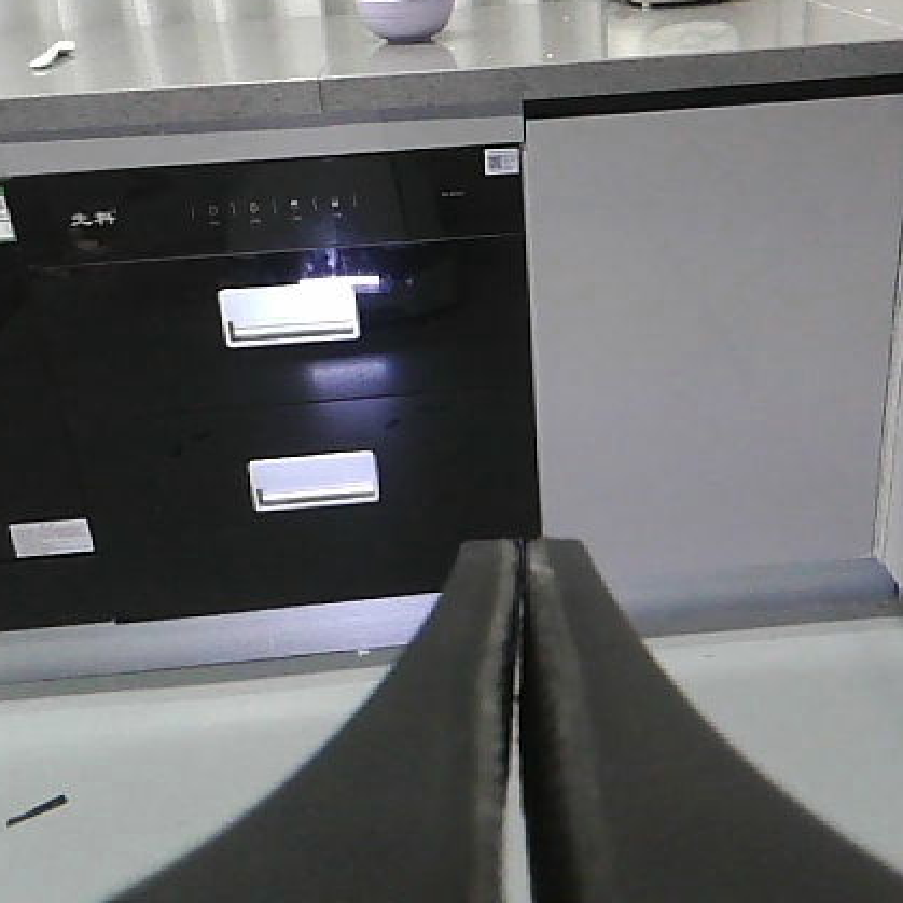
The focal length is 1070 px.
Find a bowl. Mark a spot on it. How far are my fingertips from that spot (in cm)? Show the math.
Where the fingertips would meet: pixel (526, 618), depth ≈ 12.0 cm
Bowl: pixel (408, 14), depth ≈ 136.0 cm
Ahead = object depth - fingertip depth = 136.0 - 12.0 = 124.0 cm
Right of the fingertips ≈ -14.8 cm
Down from the fingertips ≈ -45.7 cm
Distance = √(ahead² + right² + down²) = √(124.0² + (-14.8)² + (-45.7)²) = 133.0 cm
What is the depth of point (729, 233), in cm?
130.2
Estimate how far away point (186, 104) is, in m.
1.186
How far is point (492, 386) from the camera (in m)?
1.369
